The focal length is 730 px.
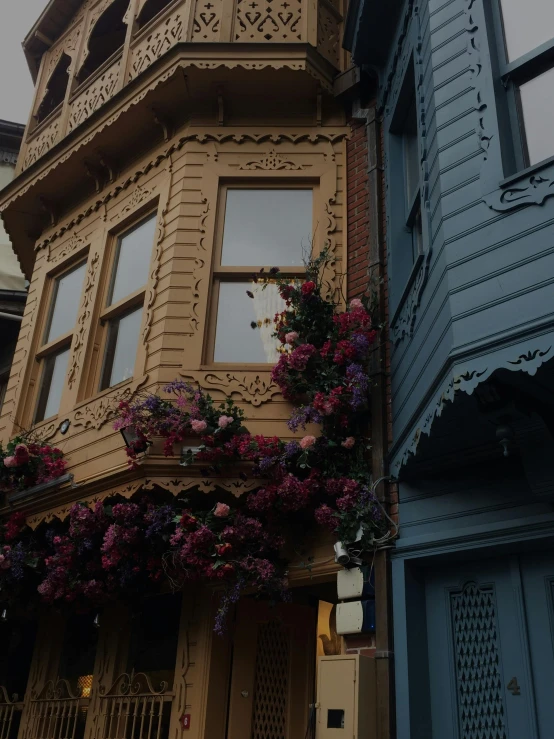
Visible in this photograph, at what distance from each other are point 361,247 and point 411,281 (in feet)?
5.07

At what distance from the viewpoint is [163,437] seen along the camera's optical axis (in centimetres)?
644

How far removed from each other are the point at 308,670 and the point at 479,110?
17.3 feet

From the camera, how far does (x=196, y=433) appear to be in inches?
248

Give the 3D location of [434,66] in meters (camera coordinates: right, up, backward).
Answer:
(1.17, 2.25, -5.43)

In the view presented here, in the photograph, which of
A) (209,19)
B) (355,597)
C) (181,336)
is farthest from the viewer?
(209,19)

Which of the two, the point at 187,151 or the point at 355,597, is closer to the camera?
the point at 355,597

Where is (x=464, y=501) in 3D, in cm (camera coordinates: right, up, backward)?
(136, -96, -529)

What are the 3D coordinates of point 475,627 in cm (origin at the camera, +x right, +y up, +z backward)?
(139, -181, -513)

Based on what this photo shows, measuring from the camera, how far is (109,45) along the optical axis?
1130cm

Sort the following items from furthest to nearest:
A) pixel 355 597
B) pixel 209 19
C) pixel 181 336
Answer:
pixel 209 19 > pixel 181 336 > pixel 355 597

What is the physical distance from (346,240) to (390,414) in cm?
205

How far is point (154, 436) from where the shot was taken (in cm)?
643

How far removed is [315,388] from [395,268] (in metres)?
1.37

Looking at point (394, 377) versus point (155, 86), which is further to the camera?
point (155, 86)

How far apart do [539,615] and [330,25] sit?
695cm

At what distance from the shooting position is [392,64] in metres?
7.29

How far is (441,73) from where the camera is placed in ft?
17.5

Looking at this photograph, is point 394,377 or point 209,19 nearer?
point 394,377

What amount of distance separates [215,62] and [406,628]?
6.08m

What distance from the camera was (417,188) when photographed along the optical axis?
6719mm

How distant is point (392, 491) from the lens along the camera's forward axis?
19.2 feet

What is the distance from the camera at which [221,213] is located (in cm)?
782
